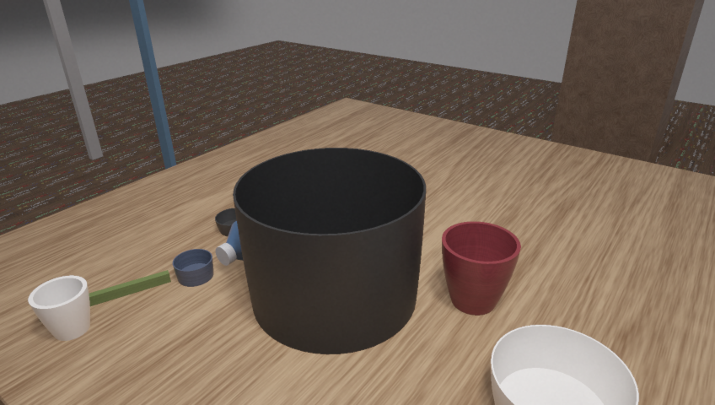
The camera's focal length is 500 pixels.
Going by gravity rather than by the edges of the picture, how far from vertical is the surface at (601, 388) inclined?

14 deg.

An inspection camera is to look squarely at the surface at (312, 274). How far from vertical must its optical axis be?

89 deg.

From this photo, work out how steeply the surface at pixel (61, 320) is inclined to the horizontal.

80 deg.

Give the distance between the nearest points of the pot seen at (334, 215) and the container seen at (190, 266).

6.9 cm.

